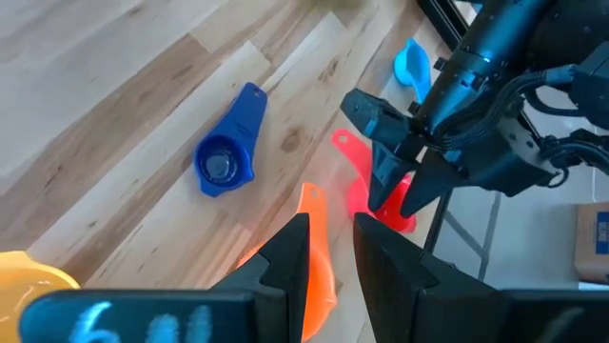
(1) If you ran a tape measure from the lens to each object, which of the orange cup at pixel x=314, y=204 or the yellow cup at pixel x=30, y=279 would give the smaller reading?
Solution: the yellow cup
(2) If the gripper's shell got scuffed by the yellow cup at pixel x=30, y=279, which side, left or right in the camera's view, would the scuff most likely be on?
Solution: left
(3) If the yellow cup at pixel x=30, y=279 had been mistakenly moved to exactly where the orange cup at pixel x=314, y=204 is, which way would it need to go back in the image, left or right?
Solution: left
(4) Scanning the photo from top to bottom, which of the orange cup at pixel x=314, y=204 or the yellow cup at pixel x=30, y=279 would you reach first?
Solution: the orange cup
